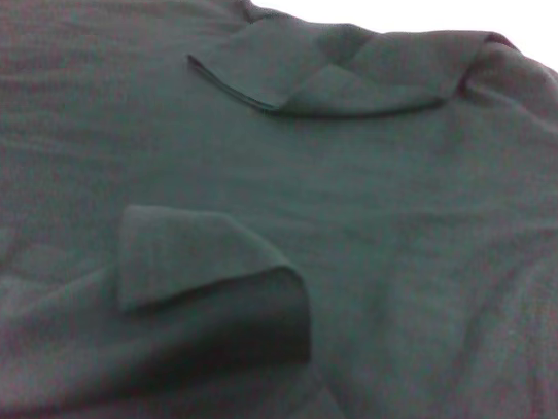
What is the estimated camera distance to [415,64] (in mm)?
423

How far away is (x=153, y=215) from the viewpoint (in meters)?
0.311

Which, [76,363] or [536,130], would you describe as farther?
[536,130]

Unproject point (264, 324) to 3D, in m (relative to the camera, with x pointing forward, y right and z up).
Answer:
(0.261, -0.006, -0.048)

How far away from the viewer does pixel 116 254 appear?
0.307 metres

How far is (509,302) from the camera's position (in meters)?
0.283

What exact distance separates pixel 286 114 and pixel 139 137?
0.095m

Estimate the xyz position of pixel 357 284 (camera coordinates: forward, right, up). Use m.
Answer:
(0.291, 0.036, -0.035)

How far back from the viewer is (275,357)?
0.258 m

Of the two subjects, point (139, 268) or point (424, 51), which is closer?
point (139, 268)

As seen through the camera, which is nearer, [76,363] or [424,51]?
[76,363]

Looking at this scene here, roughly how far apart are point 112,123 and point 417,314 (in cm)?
22.9

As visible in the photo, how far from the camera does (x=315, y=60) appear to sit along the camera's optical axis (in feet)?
1.457

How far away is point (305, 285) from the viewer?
0.893 feet

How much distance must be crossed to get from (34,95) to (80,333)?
219 millimetres

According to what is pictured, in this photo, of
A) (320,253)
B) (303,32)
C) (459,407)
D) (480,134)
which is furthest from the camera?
(303,32)

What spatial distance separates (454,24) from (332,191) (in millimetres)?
248

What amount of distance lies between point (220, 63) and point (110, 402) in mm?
275

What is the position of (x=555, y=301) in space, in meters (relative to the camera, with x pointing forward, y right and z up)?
(0.283, 0.121, -0.041)

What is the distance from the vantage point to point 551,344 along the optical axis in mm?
266

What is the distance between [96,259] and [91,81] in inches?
7.07

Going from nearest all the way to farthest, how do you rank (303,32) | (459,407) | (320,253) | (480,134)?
(459,407)
(320,253)
(480,134)
(303,32)

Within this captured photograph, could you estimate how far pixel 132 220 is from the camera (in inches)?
12.14
